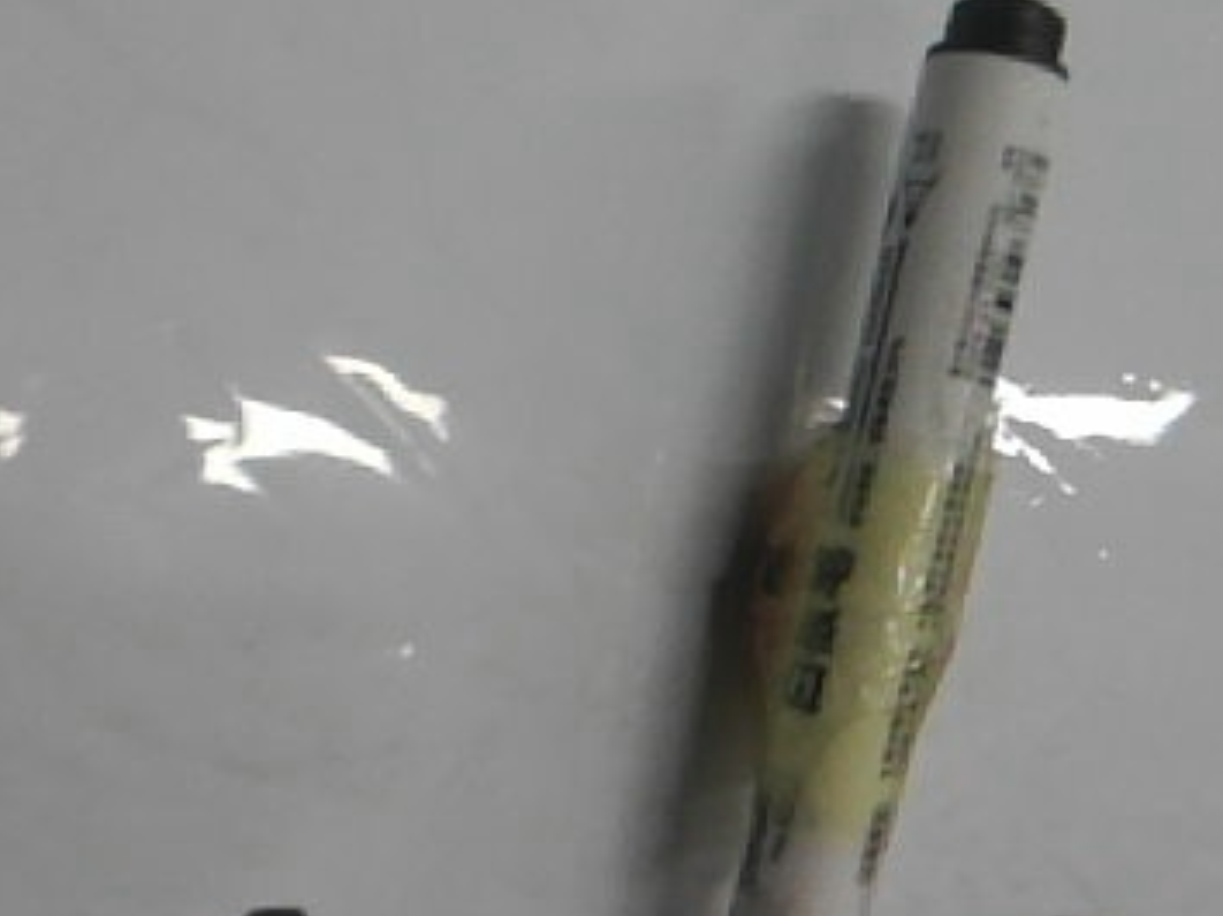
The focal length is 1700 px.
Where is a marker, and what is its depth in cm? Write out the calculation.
Location: (879, 516)
Edge pixels: (766, 552), (961, 597)
Span in the image = sqrt((961 - 766)^2 + (597 - 552)^2) = 200 px
True span: about 2.3 cm
Depth = focal length * true span / span in the image = 1700 * 2.3 / 200 = 19.5 cm
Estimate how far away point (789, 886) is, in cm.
18.6
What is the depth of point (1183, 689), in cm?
23.5
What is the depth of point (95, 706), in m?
0.168
